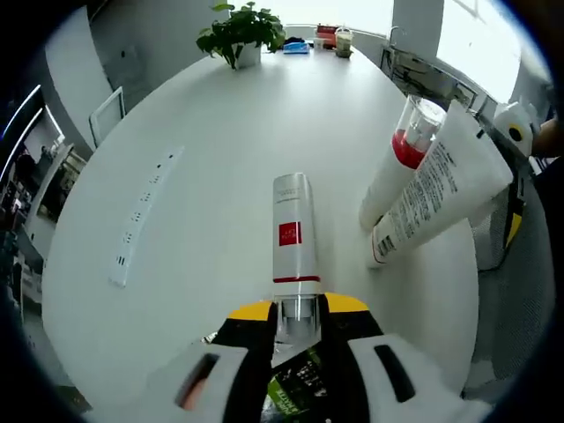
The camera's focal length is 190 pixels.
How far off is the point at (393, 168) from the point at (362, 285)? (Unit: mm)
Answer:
136 millimetres
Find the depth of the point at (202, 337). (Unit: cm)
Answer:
17 centimetres
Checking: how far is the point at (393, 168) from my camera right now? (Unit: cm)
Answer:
14 centimetres
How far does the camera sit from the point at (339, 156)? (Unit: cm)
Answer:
29 centimetres
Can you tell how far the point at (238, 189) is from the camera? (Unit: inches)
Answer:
11 inches
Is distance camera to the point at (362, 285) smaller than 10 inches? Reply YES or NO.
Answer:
YES
